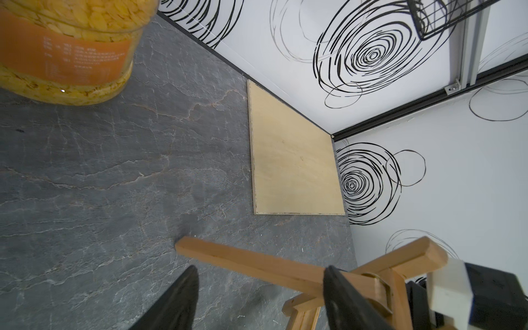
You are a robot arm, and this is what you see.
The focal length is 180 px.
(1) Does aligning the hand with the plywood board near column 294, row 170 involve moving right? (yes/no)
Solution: yes
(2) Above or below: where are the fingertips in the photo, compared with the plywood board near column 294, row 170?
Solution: below
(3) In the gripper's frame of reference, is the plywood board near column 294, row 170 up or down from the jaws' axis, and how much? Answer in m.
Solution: down 0.141 metres
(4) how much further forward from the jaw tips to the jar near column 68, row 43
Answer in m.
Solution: 0.098 metres
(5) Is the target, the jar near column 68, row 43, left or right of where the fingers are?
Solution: left
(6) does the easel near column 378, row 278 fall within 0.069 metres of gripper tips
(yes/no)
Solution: no
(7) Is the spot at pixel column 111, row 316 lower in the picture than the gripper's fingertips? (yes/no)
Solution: yes
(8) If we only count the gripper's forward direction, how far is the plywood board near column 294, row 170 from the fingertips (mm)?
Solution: 375 millimetres
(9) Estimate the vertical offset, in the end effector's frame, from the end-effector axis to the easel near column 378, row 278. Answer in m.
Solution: down 0.051 metres
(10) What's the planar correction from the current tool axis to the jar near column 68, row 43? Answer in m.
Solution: left 0.143 metres and up 0.103 metres
